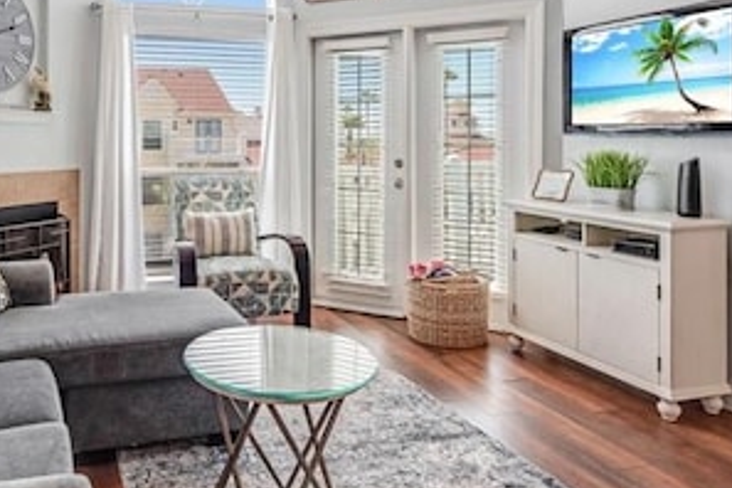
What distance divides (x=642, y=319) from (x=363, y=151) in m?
1.97

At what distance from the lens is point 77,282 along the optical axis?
4142 mm

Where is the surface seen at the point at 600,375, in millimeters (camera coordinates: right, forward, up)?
(1073, 3874, -609)

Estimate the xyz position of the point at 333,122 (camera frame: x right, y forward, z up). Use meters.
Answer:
(-0.23, 4.76, 0.83)

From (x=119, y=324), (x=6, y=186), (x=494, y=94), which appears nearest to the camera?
(x=119, y=324)

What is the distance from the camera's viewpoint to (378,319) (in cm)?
477

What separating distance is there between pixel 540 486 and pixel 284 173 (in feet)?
8.58

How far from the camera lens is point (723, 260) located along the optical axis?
3.43m

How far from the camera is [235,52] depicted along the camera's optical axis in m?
4.59

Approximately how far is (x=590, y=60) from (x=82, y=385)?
2959mm

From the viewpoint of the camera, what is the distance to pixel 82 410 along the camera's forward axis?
2461mm

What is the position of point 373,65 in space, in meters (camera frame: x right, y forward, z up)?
(0.03, 4.62, 1.17)

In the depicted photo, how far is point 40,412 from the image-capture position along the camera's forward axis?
192 centimetres

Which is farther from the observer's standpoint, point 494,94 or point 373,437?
point 494,94

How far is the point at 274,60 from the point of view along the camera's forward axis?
454 centimetres

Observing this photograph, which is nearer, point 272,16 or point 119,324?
point 119,324

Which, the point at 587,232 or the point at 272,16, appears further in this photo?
the point at 272,16

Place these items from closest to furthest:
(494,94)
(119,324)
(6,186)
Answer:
(119,324)
(6,186)
(494,94)

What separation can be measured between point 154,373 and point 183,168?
7.54 feet

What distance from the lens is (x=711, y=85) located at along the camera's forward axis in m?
3.34

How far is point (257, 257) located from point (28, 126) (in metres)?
1.57

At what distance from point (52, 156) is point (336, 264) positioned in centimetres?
202

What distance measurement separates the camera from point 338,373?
82.8 inches
